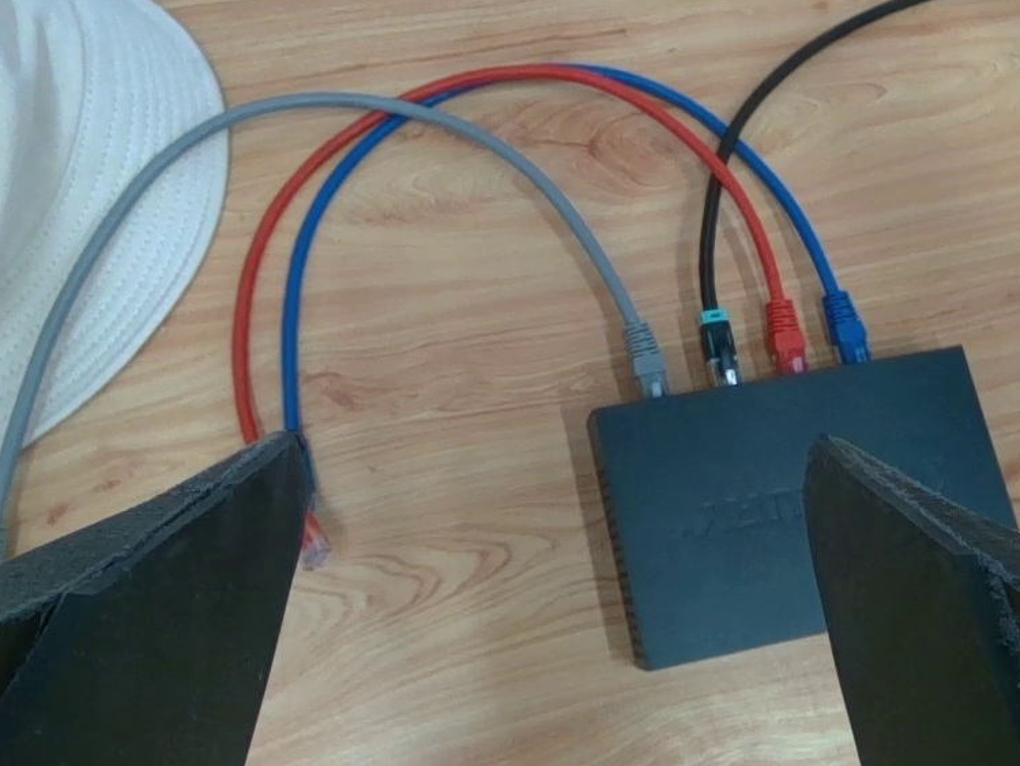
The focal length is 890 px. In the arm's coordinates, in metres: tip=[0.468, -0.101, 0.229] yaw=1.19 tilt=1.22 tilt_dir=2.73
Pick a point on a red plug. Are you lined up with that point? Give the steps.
Red plug: at (786, 344)
Going straight down, the gripper lands at: (515, 577)
Error right in the image: about 0.110 m
Error up in the image: about 0.095 m
Image right, in the arm's axes = (cos(yaw), sin(yaw)) = (cos(1.19), sin(1.19)) = (0.372, 0.928)
Image up, in the arm's axes = (-sin(yaw), cos(yaw)) = (-0.928, 0.372)
Move = error right * image right + error up * image up = 0.110 * (0.372, 0.928) + 0.095 * (-0.928, 0.372) = (-0.047, 0.137) m
Goal = tip + move = (0.468, -0.101) + (-0.047, 0.137) = (0.421, 0.036) m
Length of the move = sqrt((-0.047)^2 + 0.137^2) = 0.145 m
Lined up (within 0.02 m)? 0.145 >= 0.02, so no
